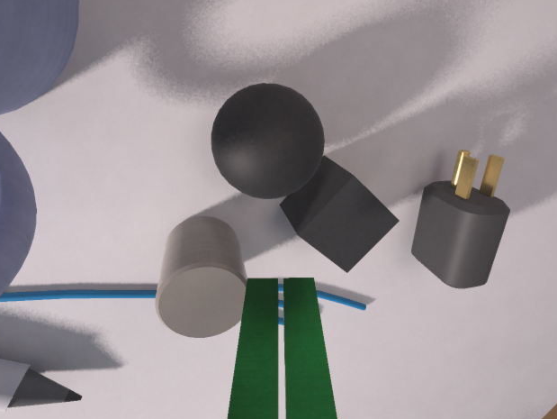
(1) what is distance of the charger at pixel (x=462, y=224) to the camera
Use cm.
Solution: approx. 13.3 cm
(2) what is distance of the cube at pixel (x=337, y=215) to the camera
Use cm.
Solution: approx. 11.9 cm
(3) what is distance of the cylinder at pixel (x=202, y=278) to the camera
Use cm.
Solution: approx. 10.6 cm
